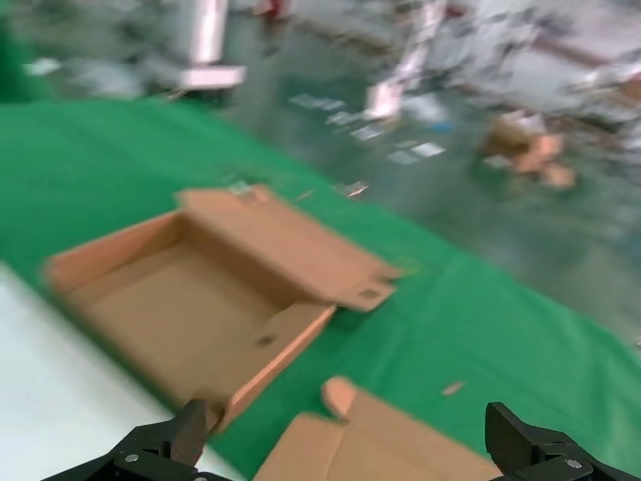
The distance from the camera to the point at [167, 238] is 525 millimetres.
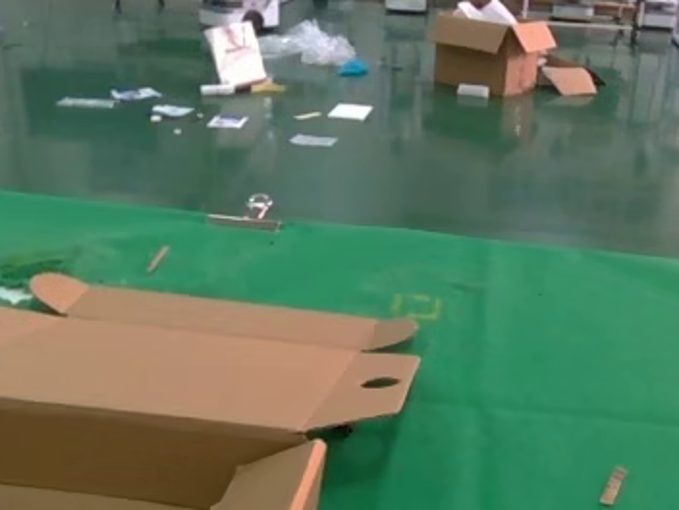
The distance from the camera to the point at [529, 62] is 4079 millimetres.
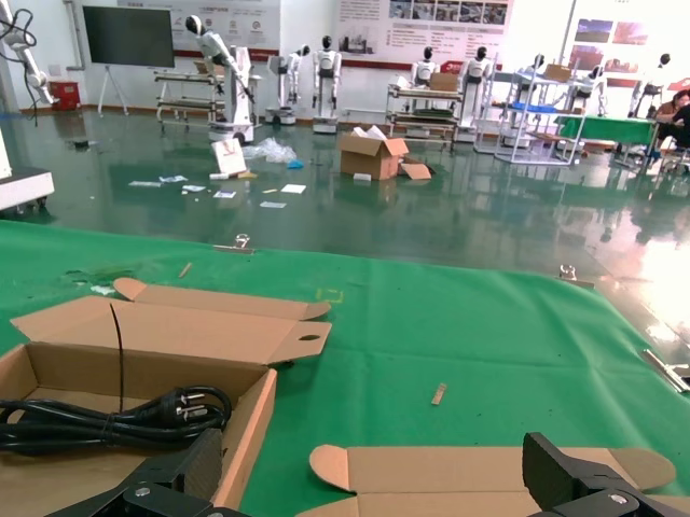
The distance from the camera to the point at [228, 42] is 5410 millimetres.
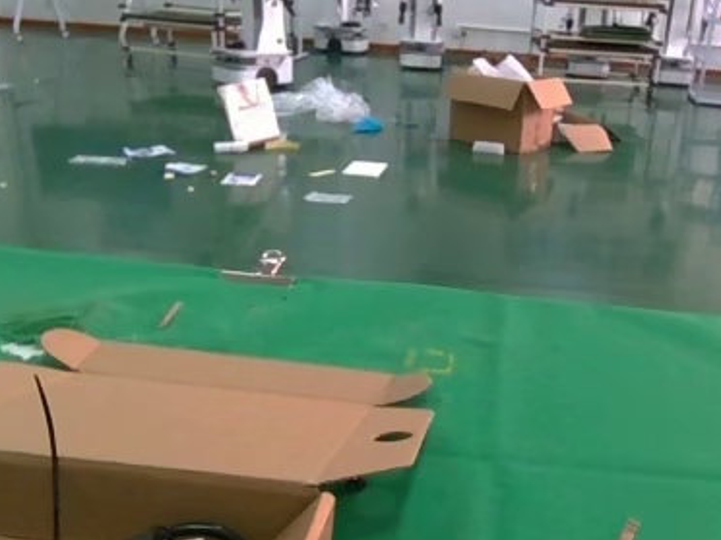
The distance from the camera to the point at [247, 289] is 764 millimetres.
